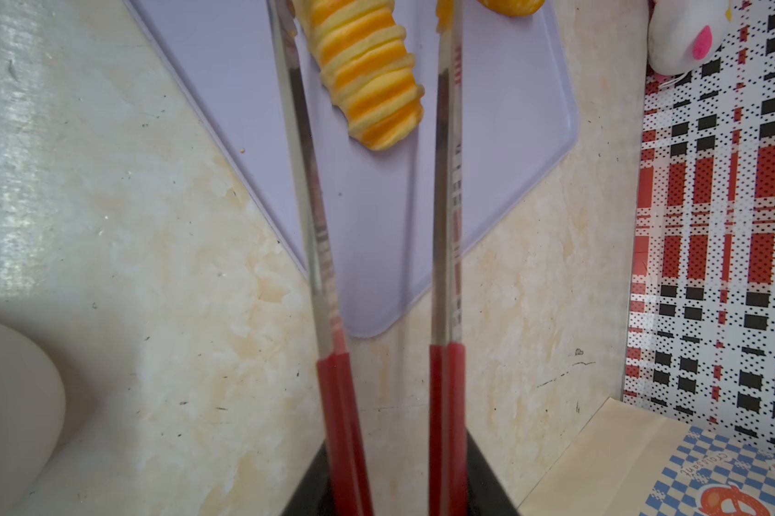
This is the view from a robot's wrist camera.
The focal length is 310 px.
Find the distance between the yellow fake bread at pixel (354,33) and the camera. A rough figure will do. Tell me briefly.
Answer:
I'd estimate 19 centimeters.
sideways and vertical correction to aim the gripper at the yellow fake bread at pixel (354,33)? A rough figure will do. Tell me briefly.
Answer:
Roughly 2 centimeters left and 12 centimeters up.
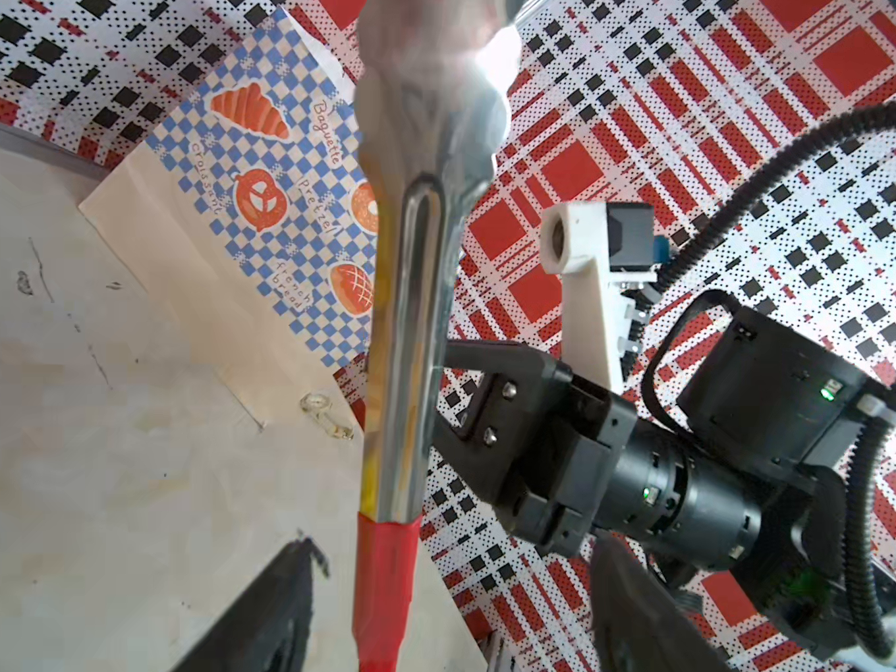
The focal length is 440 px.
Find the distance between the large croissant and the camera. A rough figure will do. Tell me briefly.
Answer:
I'd estimate 40 centimeters.
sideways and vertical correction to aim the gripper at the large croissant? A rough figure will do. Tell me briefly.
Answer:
Roughly 18 centimeters left and 6 centimeters up.
